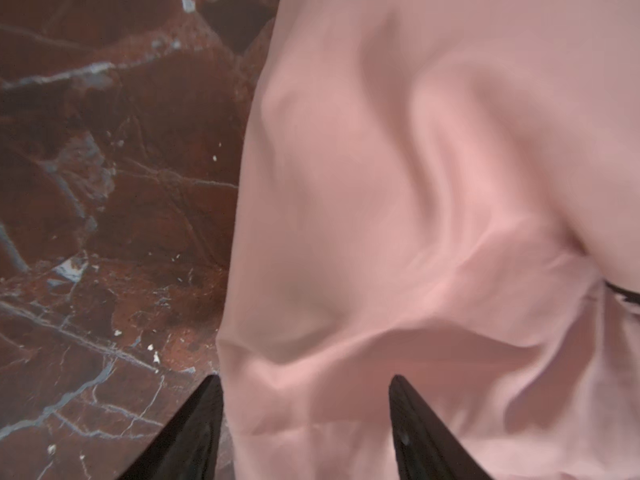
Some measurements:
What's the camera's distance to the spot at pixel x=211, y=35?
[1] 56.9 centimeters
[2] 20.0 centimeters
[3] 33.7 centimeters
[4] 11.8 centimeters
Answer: [4]
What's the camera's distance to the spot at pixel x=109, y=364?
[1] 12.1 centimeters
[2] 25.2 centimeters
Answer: [1]
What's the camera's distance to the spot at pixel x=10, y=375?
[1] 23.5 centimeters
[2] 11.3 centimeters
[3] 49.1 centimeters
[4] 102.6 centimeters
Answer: [2]
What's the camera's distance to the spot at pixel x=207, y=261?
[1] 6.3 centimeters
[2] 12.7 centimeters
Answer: [2]
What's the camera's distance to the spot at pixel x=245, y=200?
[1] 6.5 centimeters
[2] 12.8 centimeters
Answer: [2]
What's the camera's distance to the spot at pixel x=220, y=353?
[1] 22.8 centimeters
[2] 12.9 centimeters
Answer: [2]
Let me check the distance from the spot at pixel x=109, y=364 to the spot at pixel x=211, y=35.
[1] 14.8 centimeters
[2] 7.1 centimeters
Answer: [1]
